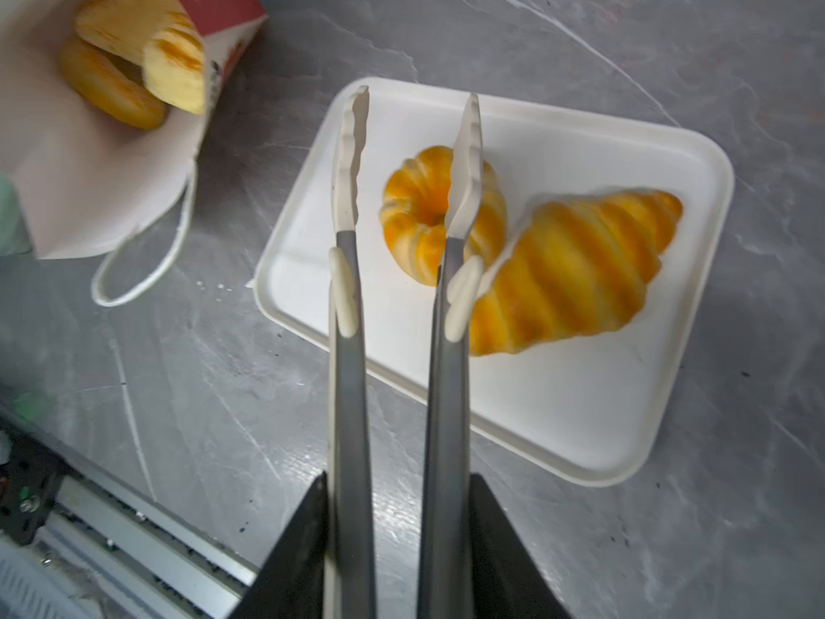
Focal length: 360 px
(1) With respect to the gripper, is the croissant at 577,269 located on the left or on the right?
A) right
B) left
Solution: A)
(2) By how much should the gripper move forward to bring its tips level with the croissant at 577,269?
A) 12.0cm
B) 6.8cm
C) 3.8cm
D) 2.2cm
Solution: A)
